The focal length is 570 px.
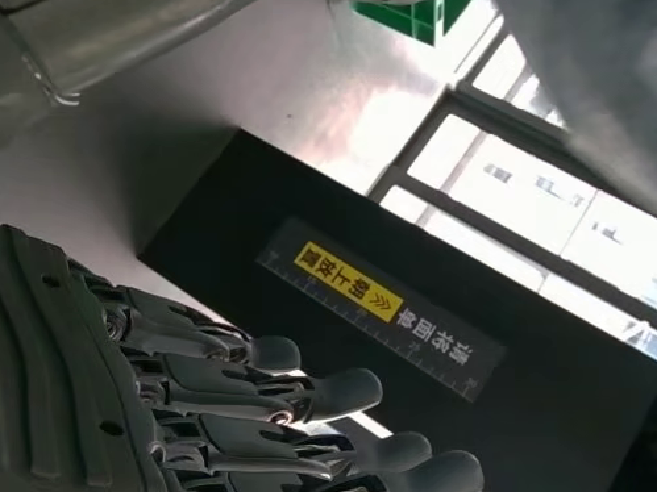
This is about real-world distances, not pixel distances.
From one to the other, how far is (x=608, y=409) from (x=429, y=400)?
124 millimetres

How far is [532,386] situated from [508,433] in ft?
0.124

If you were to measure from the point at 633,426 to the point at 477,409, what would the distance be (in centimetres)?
10.7

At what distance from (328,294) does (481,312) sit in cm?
11.7

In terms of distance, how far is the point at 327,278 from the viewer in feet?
1.464

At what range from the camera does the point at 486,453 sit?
384 mm

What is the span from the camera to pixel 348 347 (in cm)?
42.4

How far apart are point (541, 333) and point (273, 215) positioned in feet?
0.754

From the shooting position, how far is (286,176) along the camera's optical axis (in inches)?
19.02

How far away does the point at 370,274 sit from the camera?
44.2 cm

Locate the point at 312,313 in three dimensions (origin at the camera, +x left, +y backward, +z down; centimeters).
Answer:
(1.1, -43.8, 5.3)

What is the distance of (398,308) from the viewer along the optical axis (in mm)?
429

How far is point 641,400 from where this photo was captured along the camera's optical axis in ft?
1.243

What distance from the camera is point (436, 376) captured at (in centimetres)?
40.7

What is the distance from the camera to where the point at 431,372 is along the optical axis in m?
0.408

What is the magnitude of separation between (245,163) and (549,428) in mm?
319

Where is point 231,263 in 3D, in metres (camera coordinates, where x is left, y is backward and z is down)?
(0.078, -0.464, 0.015)

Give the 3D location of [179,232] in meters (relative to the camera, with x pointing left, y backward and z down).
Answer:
(0.123, -0.480, -0.011)
